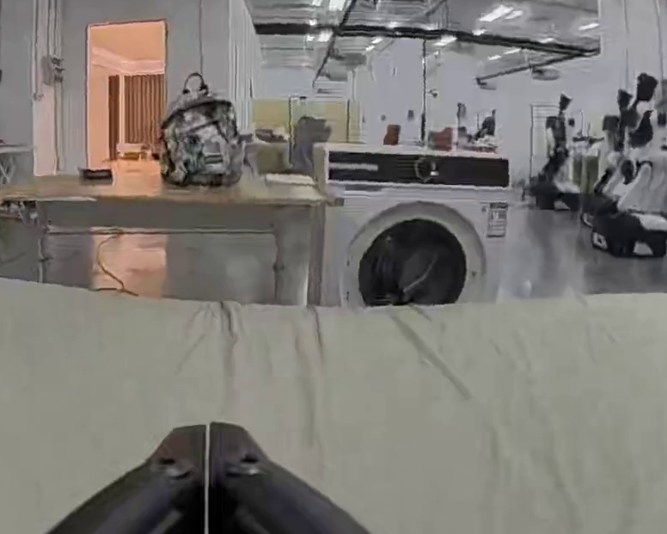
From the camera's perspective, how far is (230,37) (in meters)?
5.664

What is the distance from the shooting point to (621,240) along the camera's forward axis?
385.2cm

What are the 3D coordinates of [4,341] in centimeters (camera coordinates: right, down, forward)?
(-47.6, 12.5, 60.6)

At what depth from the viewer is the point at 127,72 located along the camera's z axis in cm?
585.4

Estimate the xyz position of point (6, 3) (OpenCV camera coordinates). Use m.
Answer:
(-3.843, -3.242, 4.407)

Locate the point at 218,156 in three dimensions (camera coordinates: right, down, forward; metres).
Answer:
(-0.309, -0.301, 1.289)

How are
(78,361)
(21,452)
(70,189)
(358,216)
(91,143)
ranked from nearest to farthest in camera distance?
1. (21,452)
2. (78,361)
3. (70,189)
4. (358,216)
5. (91,143)

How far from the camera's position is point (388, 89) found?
7278 mm

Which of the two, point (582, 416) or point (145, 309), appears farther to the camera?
point (145, 309)

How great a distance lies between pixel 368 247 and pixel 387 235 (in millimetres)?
72

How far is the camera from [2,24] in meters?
4.469

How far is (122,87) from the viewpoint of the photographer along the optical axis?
5.892m

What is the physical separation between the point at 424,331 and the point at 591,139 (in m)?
6.547

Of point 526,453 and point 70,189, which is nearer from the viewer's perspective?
point 526,453

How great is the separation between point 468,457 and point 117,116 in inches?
263.23

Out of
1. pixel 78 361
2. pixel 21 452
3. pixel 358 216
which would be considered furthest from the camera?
pixel 358 216

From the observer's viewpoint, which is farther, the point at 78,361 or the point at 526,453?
the point at 78,361

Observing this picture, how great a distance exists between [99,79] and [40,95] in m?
1.057

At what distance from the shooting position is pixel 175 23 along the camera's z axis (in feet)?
17.921

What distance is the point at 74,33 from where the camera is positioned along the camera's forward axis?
528.3 centimetres

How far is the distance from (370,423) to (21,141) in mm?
5932

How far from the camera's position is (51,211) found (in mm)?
1211

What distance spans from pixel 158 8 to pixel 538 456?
21.180 ft
